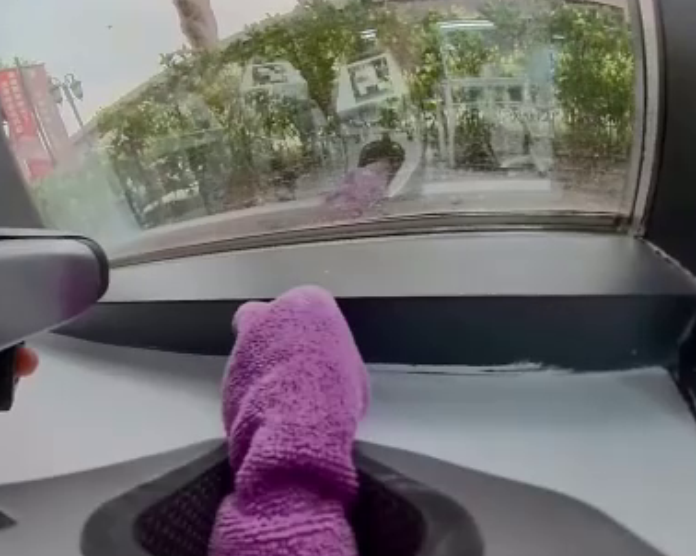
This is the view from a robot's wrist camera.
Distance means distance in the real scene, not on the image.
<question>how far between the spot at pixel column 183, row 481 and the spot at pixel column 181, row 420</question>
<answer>10.3 centimeters.</answer>
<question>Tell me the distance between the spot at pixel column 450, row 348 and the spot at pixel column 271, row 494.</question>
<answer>10.9 centimeters.</answer>
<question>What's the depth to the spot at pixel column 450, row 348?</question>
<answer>13.9 centimeters.</answer>
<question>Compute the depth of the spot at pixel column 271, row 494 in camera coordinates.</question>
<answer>5.8 centimeters.</answer>
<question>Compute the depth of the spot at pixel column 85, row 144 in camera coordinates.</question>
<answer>20.7 centimeters.</answer>
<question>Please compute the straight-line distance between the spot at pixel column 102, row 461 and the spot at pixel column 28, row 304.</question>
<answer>13.6 centimeters.</answer>
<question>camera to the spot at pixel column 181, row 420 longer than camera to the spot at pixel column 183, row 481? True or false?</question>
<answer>True.</answer>
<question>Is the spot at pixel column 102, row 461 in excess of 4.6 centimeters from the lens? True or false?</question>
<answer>True.</answer>
